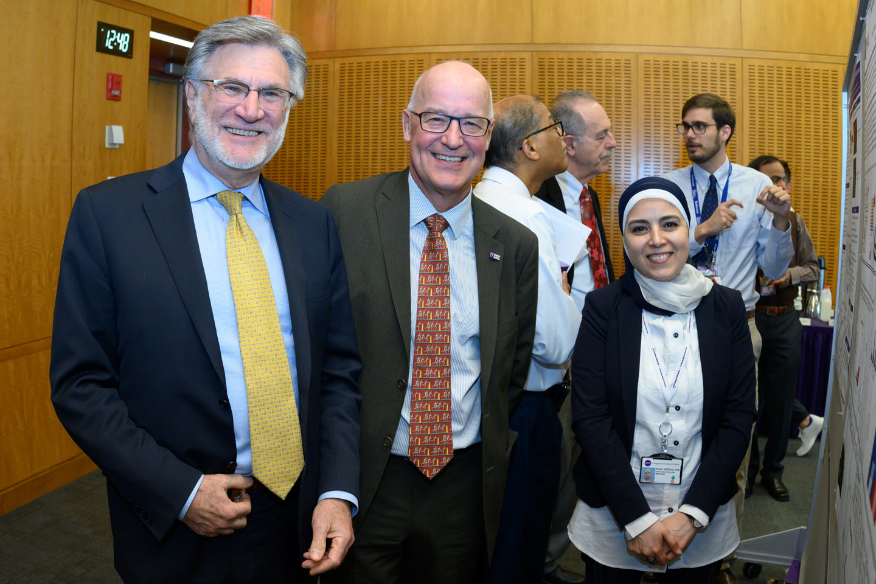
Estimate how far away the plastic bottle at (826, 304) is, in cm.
509.8
